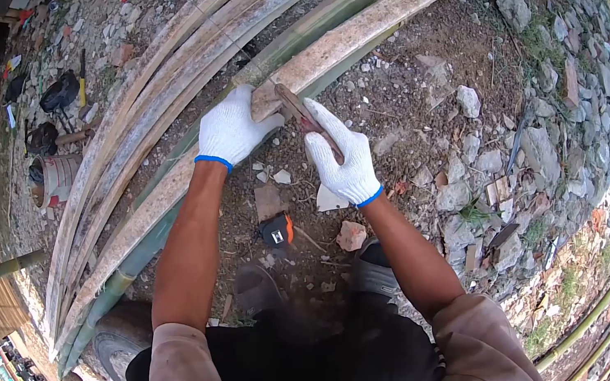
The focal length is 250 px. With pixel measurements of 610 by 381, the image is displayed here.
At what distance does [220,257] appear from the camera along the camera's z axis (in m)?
0.59

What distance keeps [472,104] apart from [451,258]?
35.9 centimetres

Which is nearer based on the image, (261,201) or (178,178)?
(178,178)

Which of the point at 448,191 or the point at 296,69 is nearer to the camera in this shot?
the point at 296,69

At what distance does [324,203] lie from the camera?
54.4 cm

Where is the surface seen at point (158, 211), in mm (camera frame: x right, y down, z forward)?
(-287, 42, 436)

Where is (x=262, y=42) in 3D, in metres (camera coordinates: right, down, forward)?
(-0.099, -0.349, 0.516)

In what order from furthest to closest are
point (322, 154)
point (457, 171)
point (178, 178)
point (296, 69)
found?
point (457, 171)
point (178, 178)
point (296, 69)
point (322, 154)

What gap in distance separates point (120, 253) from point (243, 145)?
414 millimetres

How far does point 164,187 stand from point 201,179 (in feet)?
0.51

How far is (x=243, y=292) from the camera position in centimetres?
55.4

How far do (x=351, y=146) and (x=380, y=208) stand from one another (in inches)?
4.08

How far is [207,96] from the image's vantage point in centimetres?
54.0

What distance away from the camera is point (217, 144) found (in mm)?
344

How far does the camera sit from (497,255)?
496 millimetres

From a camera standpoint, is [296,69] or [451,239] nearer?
[296,69]

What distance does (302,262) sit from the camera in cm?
57.9

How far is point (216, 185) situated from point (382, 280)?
0.39 m

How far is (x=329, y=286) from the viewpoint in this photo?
0.58 metres

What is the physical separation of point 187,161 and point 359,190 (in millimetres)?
293

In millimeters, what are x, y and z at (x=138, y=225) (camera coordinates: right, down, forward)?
(-350, 74, 445)

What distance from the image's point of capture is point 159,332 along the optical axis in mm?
215

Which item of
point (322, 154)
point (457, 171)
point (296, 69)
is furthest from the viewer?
point (457, 171)
